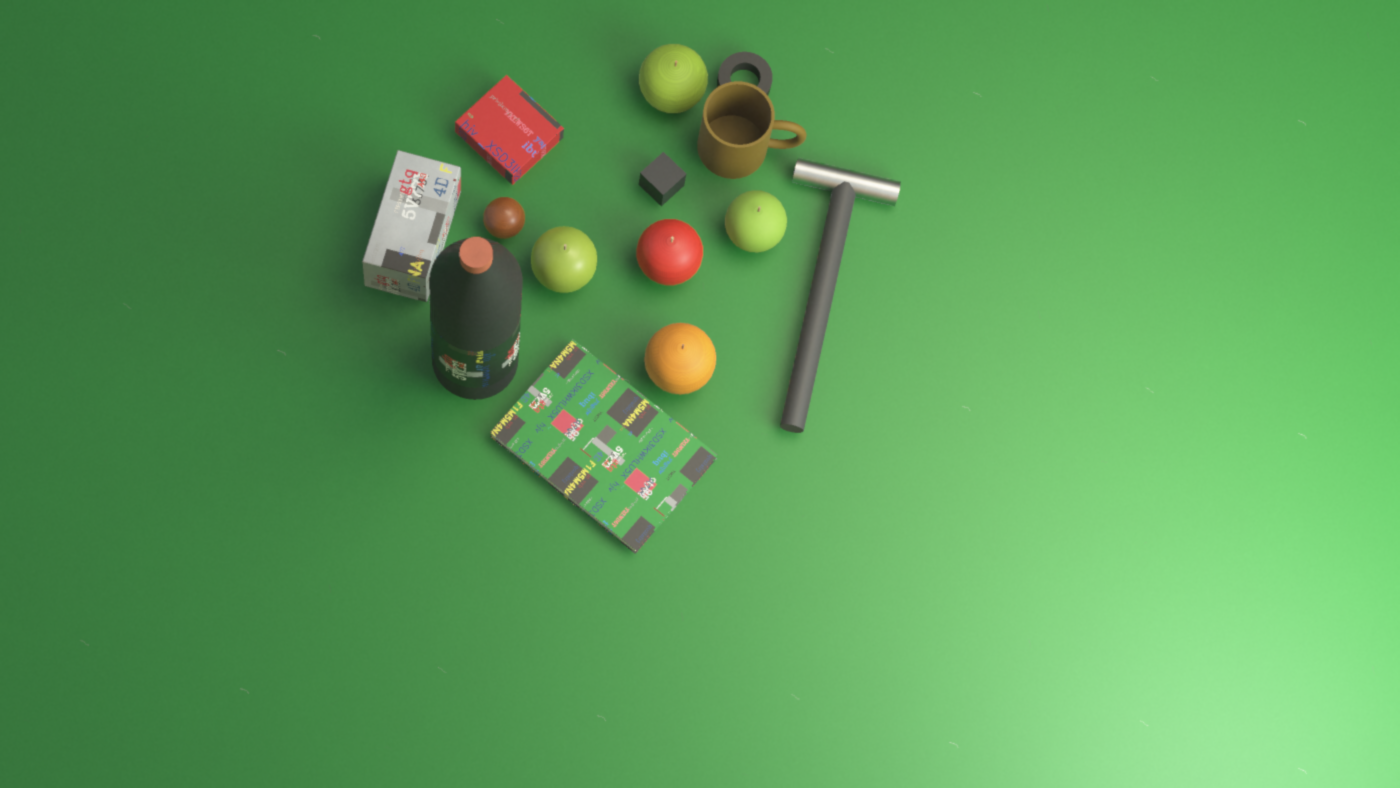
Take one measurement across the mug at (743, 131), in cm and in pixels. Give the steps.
Actual span ≈ 9.4 cm
Endpoints: (709, 169), (771, 102)
Span in pixels = √((771 − 709)² + (169 − 102)²) = 91 px
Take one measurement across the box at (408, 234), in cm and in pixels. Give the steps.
Actual span ≈ 13.9 cm
Endpoints: (391, 292), (432, 160)
Span in pixels = √((432 − 391)² + (292 − 160)²) = 138 px
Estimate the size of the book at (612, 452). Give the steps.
Actual span ≈ 18.9 cm
Endpoints: (531, 386), (676, 504)
Span in pixels = √((676 − 531)² + (504 − 386)²) = 187 px
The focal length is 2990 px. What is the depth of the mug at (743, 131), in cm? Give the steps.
Distance = focal length × actual span ÷ span in pixels = 2990 × 9.4 ÷ 91 = 308.9 cm
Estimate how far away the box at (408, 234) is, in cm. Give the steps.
Distance = focal length × actual span ÷ span in pixels = 2990 × 13.9 ÷ 138 = 301.2 cm
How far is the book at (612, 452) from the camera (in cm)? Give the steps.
Distance = focal length × actual span ÷ span in pixels = 2990 × 18.9 ÷ 187 = 302.2 cm
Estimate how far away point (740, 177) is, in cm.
311.7
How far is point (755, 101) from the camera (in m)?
3.084
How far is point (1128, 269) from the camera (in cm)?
312.0
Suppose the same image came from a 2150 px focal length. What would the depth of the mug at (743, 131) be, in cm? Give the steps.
Distance = focal length × actual span ÷ span in pixels = 2150 × 9.4 ÷ 91 = 222.1 cm
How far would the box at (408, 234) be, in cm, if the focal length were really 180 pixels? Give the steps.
Distance = focal length × actual span ÷ span in pixels = 180 × 13.9 ÷ 138 = 18.1 cm
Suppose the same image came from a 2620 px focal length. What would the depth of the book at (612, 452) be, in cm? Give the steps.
Distance = focal length × actual span ÷ span in pixels = 2620 × 18.9 ÷ 187 = 264.8 cm
